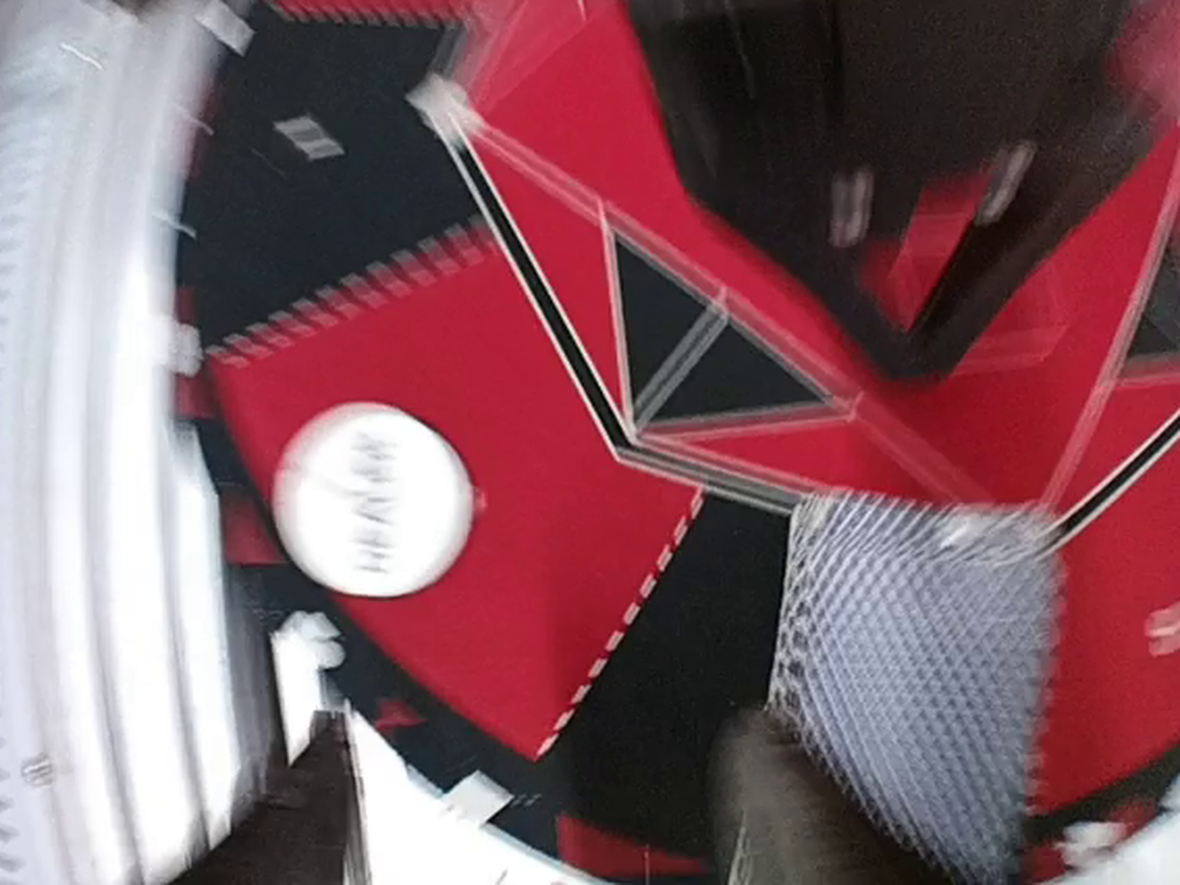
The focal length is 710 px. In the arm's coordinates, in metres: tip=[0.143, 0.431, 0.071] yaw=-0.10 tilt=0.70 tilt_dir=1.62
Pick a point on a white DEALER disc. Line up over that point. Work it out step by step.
White DEALER disc: at (374, 495)
Where the gripper would land: (581, 675)
Gap right in the picture ≈ -0.050 m
Gap up in the picture ≈ 0.044 m
Picture right, in the arm's axes = (cos(yaw), sin(yaw)) = (cos(-0.10), sin(-0.10)) = (0.995, -0.100)
Picture up, in the arm's axes = (-sin(yaw), cos(yaw)) = (0.100, 0.995)
Move = gap right * picture right + gap up * picture up = -0.050 * (0.995, -0.100) + 0.044 * (0.100, 0.995) = (-0.045, 0.049) m
Goal = tip + move = (0.143, 0.431) + (-0.045, 0.049) = (0.098, 0.480) m
Length of the move = sqrt((-0.045)^2 + 0.049^2) = 0.067 m
Lined up before the move (within 0.02 m)? 0.067 >= 0.02, so no
